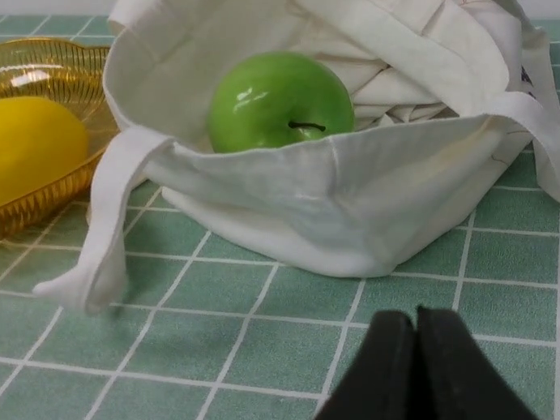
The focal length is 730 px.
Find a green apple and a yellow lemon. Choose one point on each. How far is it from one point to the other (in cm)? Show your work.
Green apple: at (281, 102), depth ≈ 39.0 cm
Yellow lemon: at (6, 151), depth ≈ 40.5 cm
Difference across the image ≈ 15.4 cm
Depth difference = 40.5 - 39.0 = 1.5 cm
Total distance = sqrt(difference across the image^2 + depth difference^2) = sqrt(15.4^2 + 1.5^2) = 15.5 cm
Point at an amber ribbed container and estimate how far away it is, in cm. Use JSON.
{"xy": [10, 58], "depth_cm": 56.1}
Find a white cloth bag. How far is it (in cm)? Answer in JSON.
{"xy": [344, 201], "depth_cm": 31.3}
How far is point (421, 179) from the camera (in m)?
0.342
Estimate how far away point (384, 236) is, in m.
0.339
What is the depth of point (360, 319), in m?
0.356
